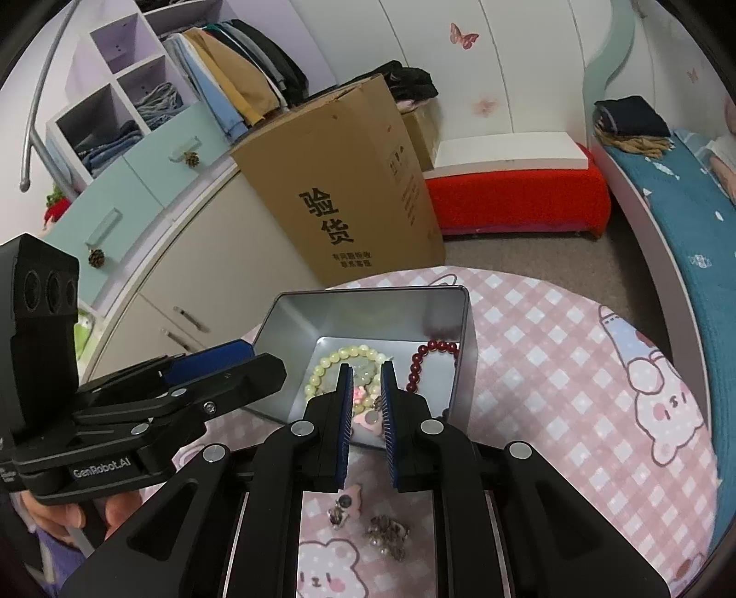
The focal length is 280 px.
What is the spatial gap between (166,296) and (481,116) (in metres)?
1.410

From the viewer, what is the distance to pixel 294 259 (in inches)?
42.18

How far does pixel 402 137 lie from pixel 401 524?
0.943m

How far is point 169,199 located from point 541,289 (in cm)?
94.9

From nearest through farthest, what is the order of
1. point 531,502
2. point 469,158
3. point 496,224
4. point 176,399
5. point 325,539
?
point 531,502
point 176,399
point 325,539
point 469,158
point 496,224

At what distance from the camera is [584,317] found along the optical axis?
16.8cm

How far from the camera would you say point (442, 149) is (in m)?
1.110

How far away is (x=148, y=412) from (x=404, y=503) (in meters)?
0.155

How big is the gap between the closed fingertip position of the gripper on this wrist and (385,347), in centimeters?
10.1

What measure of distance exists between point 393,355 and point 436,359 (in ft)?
0.114

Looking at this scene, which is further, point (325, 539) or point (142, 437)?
point (325, 539)

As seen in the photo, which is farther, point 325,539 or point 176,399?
point 325,539

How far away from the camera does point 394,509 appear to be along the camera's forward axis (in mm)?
149

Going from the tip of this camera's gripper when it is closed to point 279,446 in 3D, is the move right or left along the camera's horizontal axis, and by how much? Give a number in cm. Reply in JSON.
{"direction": "left", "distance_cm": 2.4}

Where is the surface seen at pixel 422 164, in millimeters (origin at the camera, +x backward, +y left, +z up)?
(-1024, -241, 568)

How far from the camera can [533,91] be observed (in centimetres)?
79.8

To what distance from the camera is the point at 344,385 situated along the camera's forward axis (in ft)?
0.339

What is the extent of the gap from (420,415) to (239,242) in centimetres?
89.9

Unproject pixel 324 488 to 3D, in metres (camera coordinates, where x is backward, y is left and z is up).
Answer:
(-0.065, 0.010, -0.049)

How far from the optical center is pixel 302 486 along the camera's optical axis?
0.065 meters

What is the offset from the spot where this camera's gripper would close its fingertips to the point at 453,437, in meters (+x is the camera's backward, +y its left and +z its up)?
(0.058, -0.025, -0.001)

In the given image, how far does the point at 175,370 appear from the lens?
141mm

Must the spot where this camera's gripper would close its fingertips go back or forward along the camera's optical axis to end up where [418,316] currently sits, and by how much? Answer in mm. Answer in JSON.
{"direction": "forward", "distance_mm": 60}

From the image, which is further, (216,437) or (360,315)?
(216,437)

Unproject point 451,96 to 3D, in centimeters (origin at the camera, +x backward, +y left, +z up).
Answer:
(-97.7, -40.0, 94.1)

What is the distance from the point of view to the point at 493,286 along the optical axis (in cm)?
22.2

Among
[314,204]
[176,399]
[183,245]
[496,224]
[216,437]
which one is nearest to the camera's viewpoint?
[176,399]
